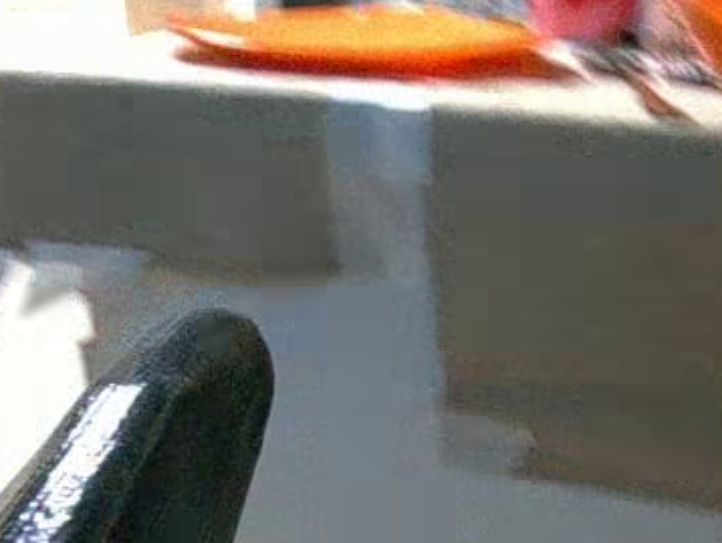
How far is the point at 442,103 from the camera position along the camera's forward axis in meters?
0.338

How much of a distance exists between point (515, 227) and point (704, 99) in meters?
0.111

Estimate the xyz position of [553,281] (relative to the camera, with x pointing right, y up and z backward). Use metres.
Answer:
(0.082, -0.005, -0.343)

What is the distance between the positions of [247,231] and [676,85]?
223mm

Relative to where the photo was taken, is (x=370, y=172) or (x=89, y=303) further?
(x=89, y=303)

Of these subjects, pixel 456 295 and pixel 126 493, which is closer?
pixel 126 493

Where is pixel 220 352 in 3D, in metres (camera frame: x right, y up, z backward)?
(-0.015, -0.009, -0.089)

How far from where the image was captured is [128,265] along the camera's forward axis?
41.3 centimetres

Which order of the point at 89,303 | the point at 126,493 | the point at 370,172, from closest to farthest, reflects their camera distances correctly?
1. the point at 126,493
2. the point at 370,172
3. the point at 89,303

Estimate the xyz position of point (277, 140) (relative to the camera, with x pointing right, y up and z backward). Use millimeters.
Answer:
(-35, 56, -361)

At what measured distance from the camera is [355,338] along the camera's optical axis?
0.393m

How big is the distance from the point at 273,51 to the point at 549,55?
15.0cm

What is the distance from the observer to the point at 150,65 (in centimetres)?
38.9

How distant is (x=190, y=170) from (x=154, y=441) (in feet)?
1.051

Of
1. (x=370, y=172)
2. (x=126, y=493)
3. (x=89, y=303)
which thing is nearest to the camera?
(x=126, y=493)

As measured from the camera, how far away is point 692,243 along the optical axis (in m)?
0.315

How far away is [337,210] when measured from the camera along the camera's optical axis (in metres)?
0.365

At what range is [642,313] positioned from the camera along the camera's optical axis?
333mm

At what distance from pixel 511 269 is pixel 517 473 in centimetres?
10.7

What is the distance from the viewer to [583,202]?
0.327 metres

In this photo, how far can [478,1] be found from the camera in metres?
0.730

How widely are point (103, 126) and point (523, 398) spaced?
0.227 m
